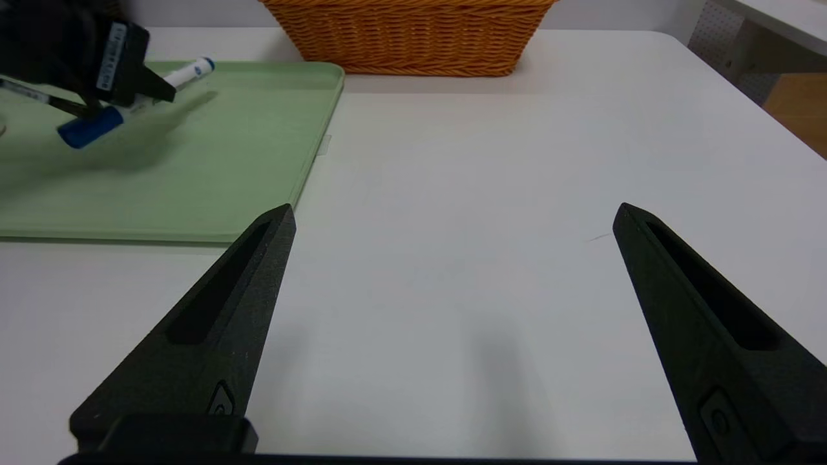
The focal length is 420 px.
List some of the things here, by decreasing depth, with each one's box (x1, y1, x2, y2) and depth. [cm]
1. brown wicker basket: [260, 0, 557, 76], 40.5 cm
2. green tray: [0, 62, 344, 243], 34.4 cm

